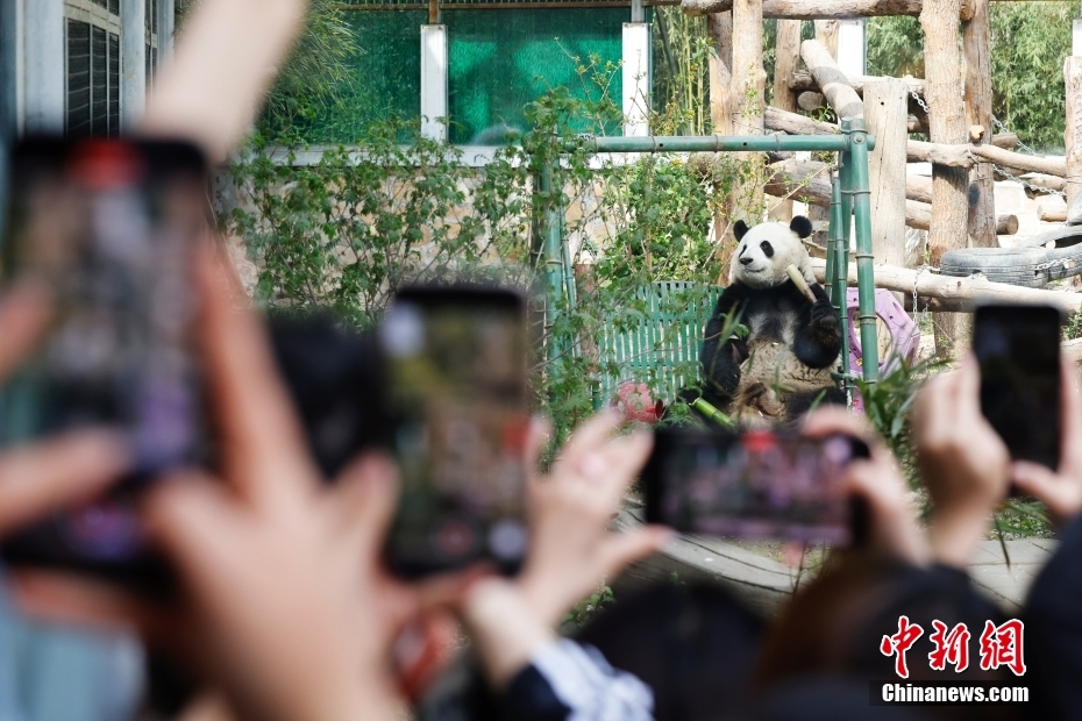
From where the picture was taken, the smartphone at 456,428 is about 98 centimetres away.
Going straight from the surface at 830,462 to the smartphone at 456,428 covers 22 centimetres.
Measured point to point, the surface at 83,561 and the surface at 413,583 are 18 centimetres apart.
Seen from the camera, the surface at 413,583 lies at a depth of 98 centimetres.
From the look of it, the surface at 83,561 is 95 centimetres from the camera.
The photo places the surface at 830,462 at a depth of 102 centimetres.
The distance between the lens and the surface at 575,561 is 100 centimetres.
